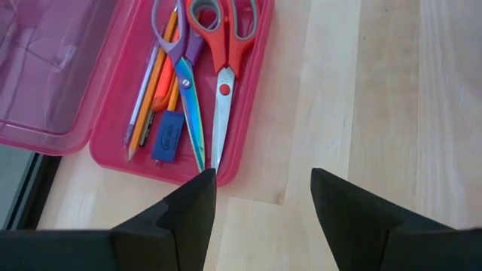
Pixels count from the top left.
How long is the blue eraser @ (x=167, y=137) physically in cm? 5 cm.
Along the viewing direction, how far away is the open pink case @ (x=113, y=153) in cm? 23 cm.
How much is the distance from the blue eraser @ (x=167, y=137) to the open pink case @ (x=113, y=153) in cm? 5 cm.
